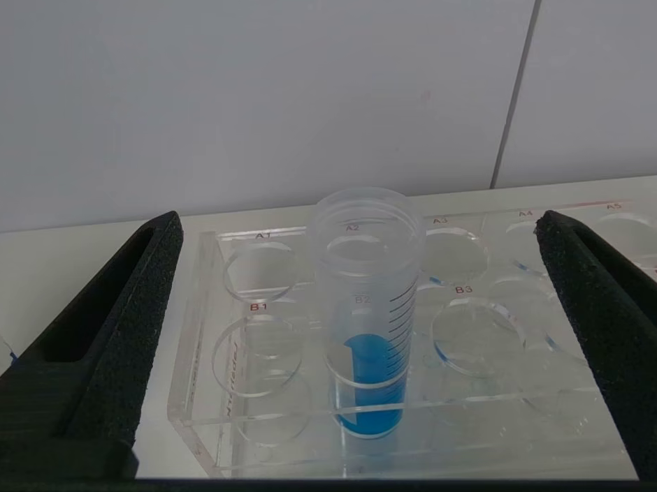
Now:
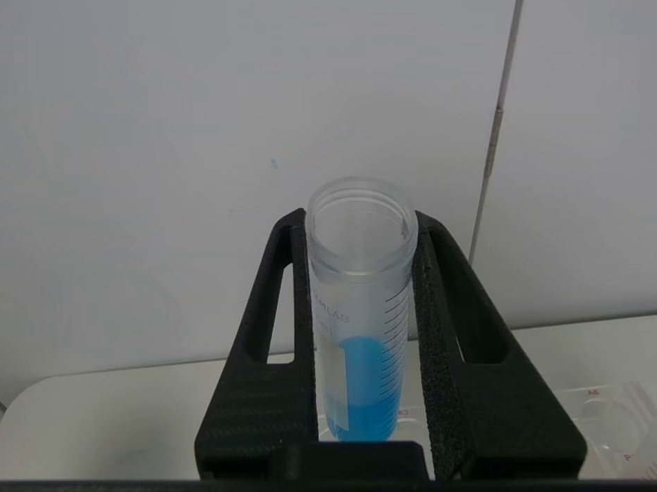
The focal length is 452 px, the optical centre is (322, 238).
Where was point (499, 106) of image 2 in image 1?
out of view
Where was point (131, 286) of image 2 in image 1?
[80, 95]
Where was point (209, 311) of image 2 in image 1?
[182, 141]
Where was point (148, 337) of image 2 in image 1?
[109, 179]
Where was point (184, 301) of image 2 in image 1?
[149, 124]
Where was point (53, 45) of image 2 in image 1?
out of view
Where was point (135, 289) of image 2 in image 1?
[86, 101]
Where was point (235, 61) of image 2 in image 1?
out of view
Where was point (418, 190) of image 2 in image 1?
out of view
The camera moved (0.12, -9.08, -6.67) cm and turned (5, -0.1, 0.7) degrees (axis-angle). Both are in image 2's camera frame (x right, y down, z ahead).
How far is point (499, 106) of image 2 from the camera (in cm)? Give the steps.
Match in image 1: out of view, so can't triangulate
Depth ≈ 25.4 cm
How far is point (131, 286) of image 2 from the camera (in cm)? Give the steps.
Match in image 1: (80, 95)
Lens distortion: small
Without the rotation = (80, 95) rotated by (-5, 0.1, -0.7) degrees = (85, 140)
Disparity in y = 140 − 286 = -146 px
Pixels from centre = 140 − 238 = -98 px
Depth = (focal length × move down − pixels from centre × move ahead) ÷ disparity = (452 × (-9.08) − (-98) × (-6.67)) ÷ (-146) = (-4104.16 − 653.66) ÷ (-146) = -4757.82 ÷ (-146) = 32.6 cm
